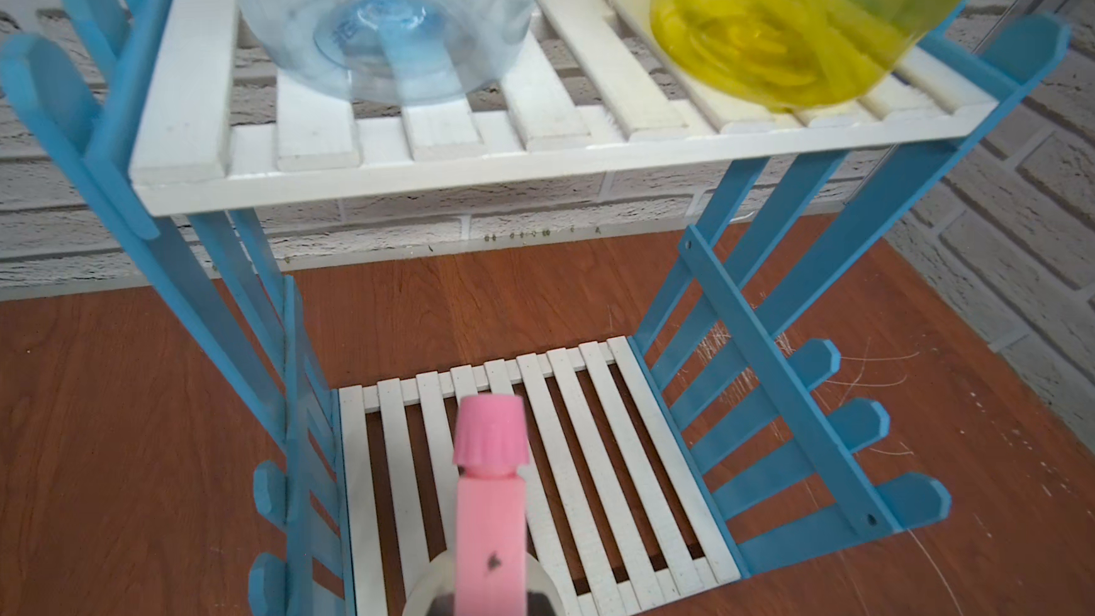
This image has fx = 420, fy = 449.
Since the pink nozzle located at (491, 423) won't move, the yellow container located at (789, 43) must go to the left in the image to meet it.
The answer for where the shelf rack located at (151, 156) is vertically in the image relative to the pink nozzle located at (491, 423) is up.
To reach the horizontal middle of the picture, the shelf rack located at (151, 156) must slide right.
